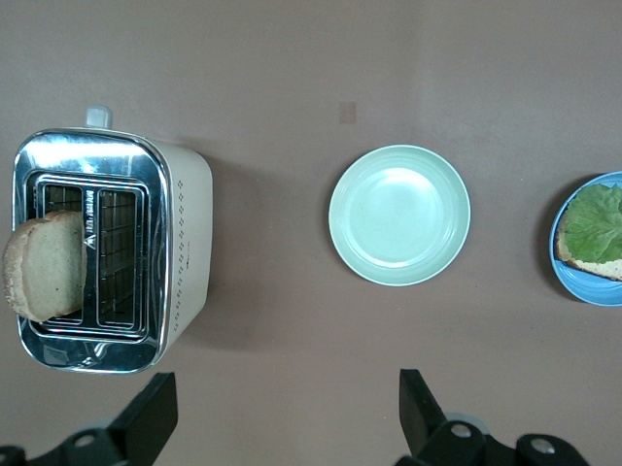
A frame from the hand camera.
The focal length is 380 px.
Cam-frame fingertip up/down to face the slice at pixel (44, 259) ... Up.
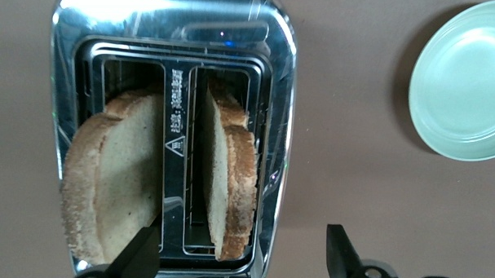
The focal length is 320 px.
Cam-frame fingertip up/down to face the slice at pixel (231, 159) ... Up.
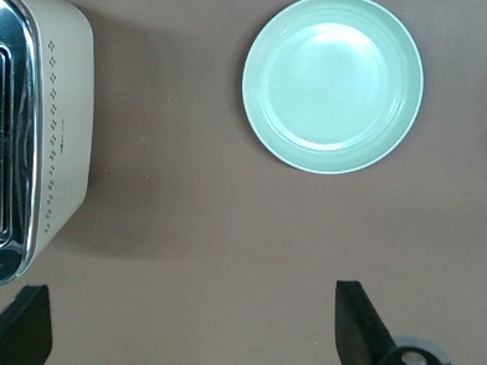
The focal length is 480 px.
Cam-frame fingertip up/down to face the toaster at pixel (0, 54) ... Up.
